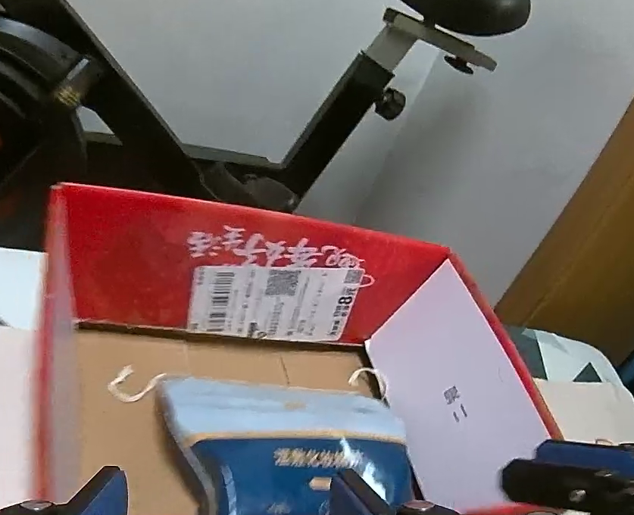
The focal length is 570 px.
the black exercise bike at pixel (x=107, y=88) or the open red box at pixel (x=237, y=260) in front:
open red box
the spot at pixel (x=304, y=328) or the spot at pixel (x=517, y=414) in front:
spot at pixel (x=517, y=414)
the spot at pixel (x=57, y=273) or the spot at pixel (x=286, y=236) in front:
spot at pixel (x=57, y=273)
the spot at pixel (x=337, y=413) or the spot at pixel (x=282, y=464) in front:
spot at pixel (x=282, y=464)
